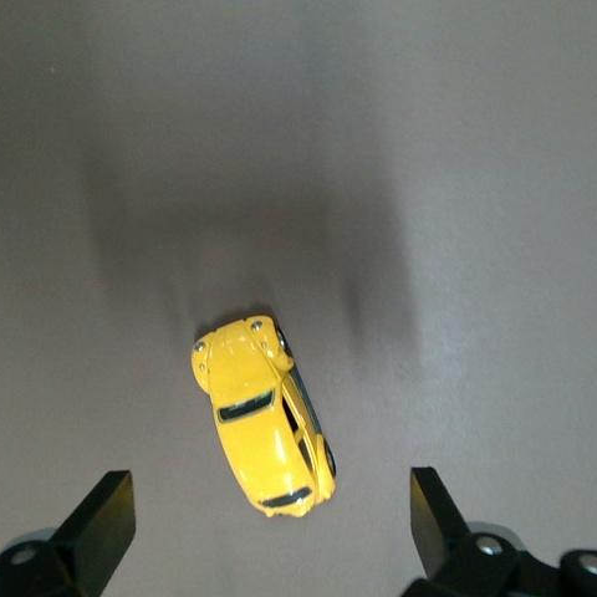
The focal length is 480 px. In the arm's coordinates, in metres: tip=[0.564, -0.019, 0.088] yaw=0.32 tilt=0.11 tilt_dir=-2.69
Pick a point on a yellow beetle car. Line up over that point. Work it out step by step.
Yellow beetle car: pixel (279, 454)
Spot straight below the gripper: (296, 407)
Gap right in the picture ≈ -0.006 m
Gap up in the picture ≈ -0.019 m
Picture right, in the arm's axes = (cos(yaw), sin(yaw)) = (cos(0.32), sin(0.32)) = (0.949, 0.315)
Picture up, in the arm's axes = (-sin(yaw), cos(yaw)) = (-0.315, 0.949)
Move = gap right × picture right + gap up × picture up = -0.006 × (0.949, 0.315) + (-0.019) × (-0.315, 0.949) = (0.000, -0.020) m
New position = tip + move = (0.564, -0.019) + (0.000, -0.020) = (0.564, -0.039) m
Distance to move = √(0.000² + (-0.020)²) = 0.02000 m
Lined up before the move (within 0.02 m)? 0.02000 ≥ 0.02, so no
